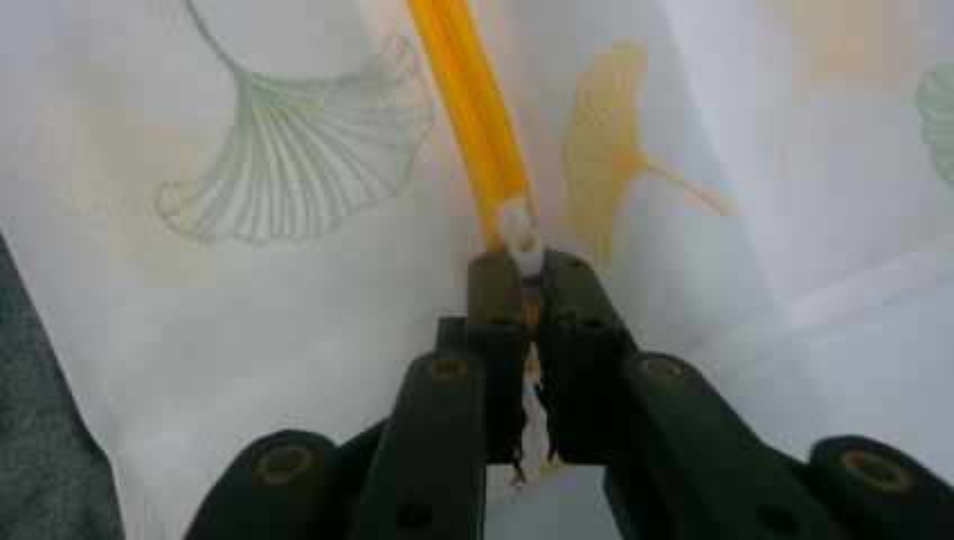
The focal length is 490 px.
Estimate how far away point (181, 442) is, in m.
0.10
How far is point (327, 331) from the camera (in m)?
0.11
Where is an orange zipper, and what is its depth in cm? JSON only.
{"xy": [469, 102], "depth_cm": 10.4}
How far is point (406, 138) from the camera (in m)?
0.11
